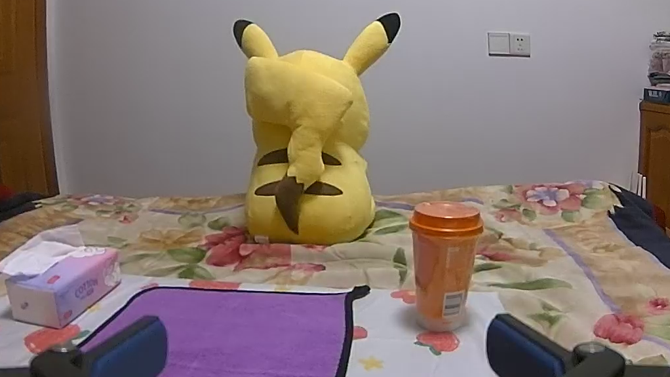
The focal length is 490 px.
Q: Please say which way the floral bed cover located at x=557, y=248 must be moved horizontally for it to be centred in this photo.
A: left
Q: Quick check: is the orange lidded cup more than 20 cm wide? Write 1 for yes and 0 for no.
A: 0
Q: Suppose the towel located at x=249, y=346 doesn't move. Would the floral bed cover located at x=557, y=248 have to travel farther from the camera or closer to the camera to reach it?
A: closer
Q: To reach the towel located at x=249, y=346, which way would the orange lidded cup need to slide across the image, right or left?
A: left
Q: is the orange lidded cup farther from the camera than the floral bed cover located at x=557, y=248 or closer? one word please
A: closer
